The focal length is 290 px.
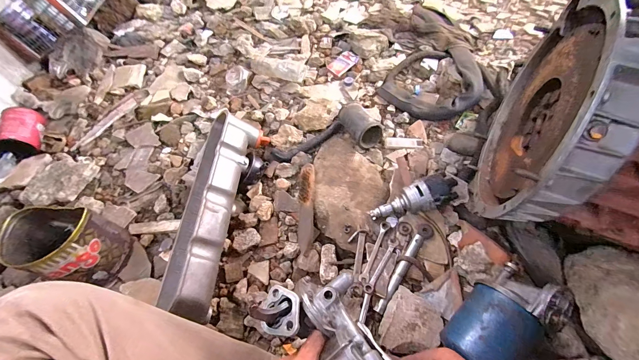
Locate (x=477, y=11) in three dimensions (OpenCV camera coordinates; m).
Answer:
(0.579, -0.618, 1.053)

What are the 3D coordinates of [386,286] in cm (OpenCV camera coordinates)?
(13.3, 21.3, 57.5)

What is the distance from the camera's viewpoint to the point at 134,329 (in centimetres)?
31.1

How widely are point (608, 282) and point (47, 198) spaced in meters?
1.18

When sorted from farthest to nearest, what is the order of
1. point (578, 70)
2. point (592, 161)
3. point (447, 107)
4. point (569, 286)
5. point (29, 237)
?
point (447, 107)
point (29, 237)
point (569, 286)
point (578, 70)
point (592, 161)

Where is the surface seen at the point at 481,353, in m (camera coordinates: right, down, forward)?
(0.245, 0.262, 0.434)

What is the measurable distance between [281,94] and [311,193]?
1.362 ft

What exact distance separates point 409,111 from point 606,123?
21.03 inches

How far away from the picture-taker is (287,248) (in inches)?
25.16

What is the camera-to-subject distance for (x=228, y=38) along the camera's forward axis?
1.16 m

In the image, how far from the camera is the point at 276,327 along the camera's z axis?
12.60 inches

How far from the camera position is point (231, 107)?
927mm

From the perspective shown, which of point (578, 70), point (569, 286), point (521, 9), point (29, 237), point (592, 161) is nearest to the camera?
point (592, 161)

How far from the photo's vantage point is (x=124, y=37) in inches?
47.15

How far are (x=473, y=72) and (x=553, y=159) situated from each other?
58.4 cm

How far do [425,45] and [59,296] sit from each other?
3.454ft

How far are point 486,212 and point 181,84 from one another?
995 millimetres

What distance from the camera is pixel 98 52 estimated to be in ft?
3.60

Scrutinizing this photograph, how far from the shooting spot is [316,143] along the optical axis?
80.7cm

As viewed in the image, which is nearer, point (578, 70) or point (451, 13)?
point (578, 70)

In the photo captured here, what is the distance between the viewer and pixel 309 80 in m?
0.96

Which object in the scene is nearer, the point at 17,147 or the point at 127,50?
the point at 17,147

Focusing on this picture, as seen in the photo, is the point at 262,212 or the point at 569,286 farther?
the point at 262,212
